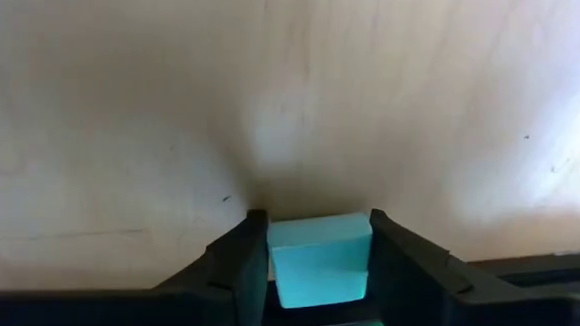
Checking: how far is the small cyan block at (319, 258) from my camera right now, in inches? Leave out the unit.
3.7
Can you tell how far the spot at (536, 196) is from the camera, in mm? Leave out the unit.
115
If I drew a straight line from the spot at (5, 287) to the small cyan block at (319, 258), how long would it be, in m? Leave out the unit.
0.103
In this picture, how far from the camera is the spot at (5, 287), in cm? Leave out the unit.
10.6
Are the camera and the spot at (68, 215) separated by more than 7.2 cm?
yes
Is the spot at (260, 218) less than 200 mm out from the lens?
yes
